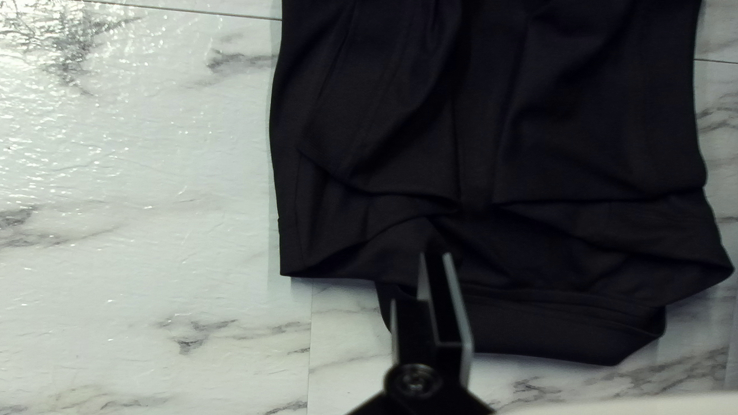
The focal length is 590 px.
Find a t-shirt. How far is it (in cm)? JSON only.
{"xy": [560, 151], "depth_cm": 37.2}
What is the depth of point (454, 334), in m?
0.113
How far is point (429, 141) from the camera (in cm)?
37.6
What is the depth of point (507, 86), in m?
0.373
